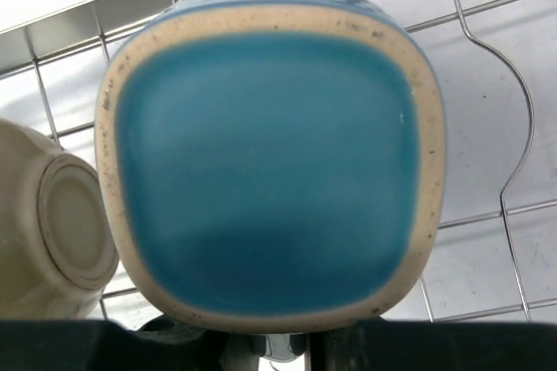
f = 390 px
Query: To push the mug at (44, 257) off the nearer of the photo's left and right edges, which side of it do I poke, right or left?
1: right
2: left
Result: 1
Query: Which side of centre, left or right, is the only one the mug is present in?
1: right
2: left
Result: 2
